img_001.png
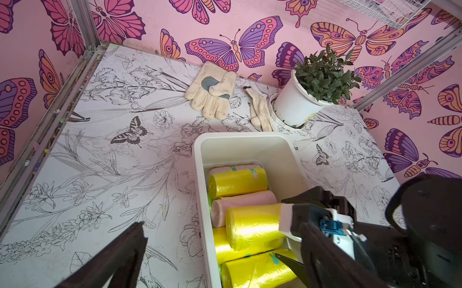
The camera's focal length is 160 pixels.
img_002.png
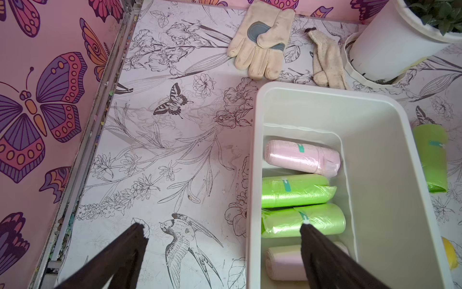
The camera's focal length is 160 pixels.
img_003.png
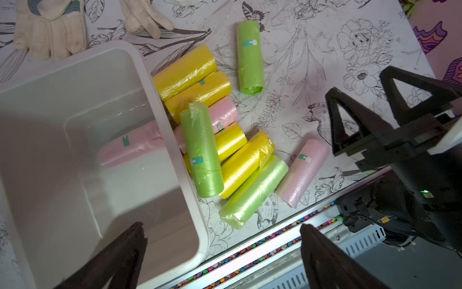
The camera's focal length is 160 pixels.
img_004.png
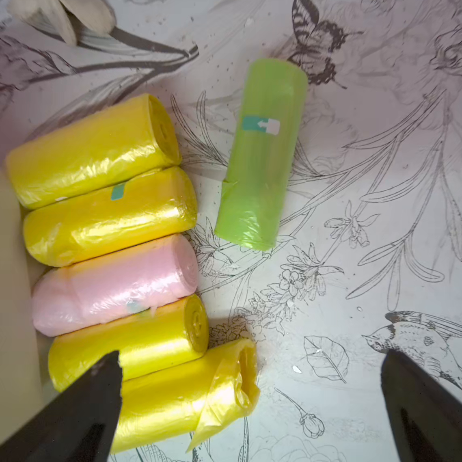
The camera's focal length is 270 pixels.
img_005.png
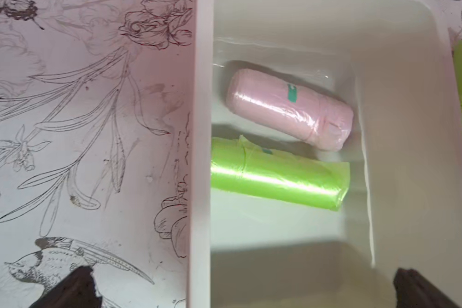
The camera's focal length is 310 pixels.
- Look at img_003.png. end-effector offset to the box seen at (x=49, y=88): left by 240 mm; up by 50 mm; forward by 168 mm
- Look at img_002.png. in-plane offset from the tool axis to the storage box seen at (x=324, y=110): right by 164 mm; up by 13 mm
